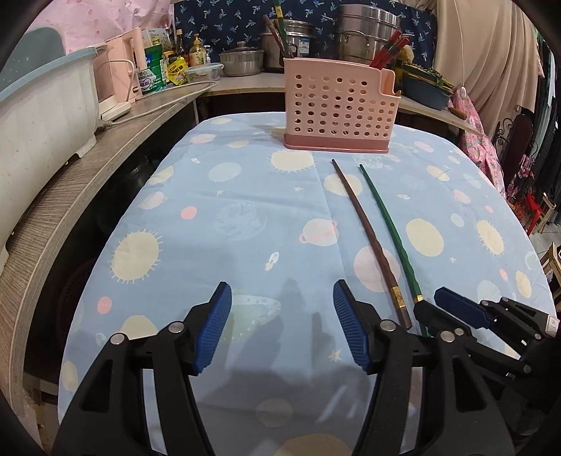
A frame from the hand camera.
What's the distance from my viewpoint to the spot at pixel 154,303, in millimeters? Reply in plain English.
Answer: Measured from the camera, the spot at pixel 154,303 is 156 mm away.
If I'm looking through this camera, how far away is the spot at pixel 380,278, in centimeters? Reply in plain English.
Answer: The distance between the lens and the spot at pixel 380,278 is 17.4 cm.
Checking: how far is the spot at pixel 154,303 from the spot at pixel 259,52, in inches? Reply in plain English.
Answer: The direct distance between the spot at pixel 154,303 and the spot at pixel 259,52 works out to 36.2 in.
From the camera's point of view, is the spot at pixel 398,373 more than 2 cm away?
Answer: yep
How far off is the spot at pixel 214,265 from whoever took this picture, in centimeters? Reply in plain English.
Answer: The spot at pixel 214,265 is at a depth of 18.5 cm.
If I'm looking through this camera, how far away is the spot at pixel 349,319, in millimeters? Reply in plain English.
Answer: The depth of the spot at pixel 349,319 is 91 mm.
